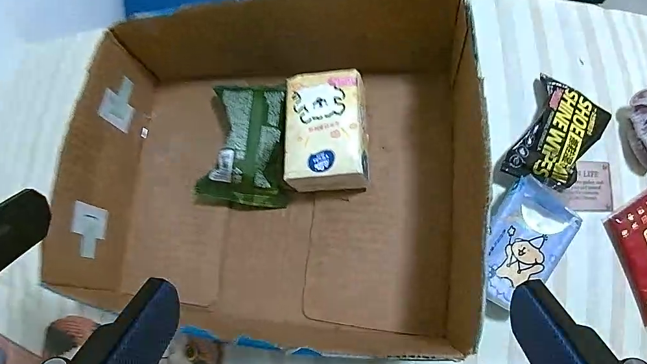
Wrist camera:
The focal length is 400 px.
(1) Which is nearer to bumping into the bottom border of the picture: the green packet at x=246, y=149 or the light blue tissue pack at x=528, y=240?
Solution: the light blue tissue pack
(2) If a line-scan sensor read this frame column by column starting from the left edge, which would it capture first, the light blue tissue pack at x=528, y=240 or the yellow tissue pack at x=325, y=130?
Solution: the yellow tissue pack
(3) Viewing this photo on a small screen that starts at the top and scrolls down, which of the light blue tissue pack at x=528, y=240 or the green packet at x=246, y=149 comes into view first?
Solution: the green packet
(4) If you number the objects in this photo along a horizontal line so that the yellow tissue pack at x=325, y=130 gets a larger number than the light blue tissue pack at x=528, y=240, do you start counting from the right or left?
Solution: right
